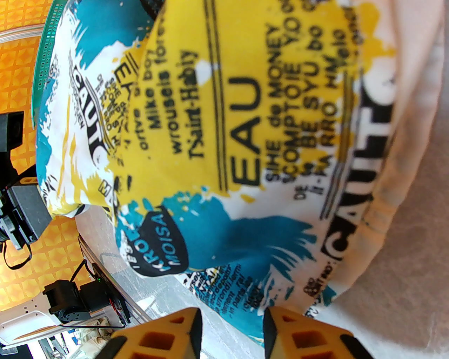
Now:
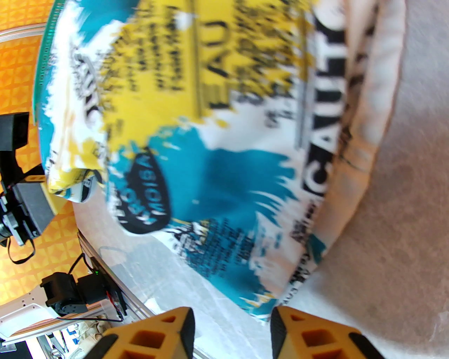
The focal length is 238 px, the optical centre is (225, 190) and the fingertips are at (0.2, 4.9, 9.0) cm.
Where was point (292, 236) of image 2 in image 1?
[304, 291]
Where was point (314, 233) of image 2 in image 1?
[327, 285]
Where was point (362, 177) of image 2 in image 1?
[379, 238]
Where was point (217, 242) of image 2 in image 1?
[226, 286]
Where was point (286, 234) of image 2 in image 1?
[298, 288]
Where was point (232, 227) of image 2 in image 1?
[243, 274]
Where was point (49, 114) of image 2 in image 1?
[46, 132]
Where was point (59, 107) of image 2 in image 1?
[58, 128]
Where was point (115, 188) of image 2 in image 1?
[126, 236]
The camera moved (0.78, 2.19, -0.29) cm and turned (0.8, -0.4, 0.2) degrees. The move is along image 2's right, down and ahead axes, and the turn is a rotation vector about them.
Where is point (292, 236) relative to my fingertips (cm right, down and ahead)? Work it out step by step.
Match in image 1: (304, 291)
Lens distortion: too large to triangulate
Depth by eye ≈ 8.1 cm
Right of the camera = (x - centre x) × depth / focal length = (292 - 225) × 8.1 / 238 = 2.3 cm
Down from the camera = (y - centre y) × depth / focal length = (236 - 190) × 8.1 / 238 = 1.6 cm
Offset = (right, down, depth) - fingertips = (2.3, 1.6, 8.1) - (0.2, 4.9, 9.0) = (2.1, -3.3, -0.9) cm
Between the fingers? no
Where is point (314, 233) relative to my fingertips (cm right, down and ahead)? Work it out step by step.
Match in image 1: (327, 285)
Lens distortion: too large to triangulate
Depth by eye ≈ 8.6 cm
Right of the camera ≈ 3.5 cm
Down from the camera ≈ 1.7 cm
Offset = (right, down, depth) - fingertips = (3.5, 1.7, 8.6) - (0.2, 4.9, 9.0) = (3.3, -3.2, -0.4) cm
Between the fingers? no
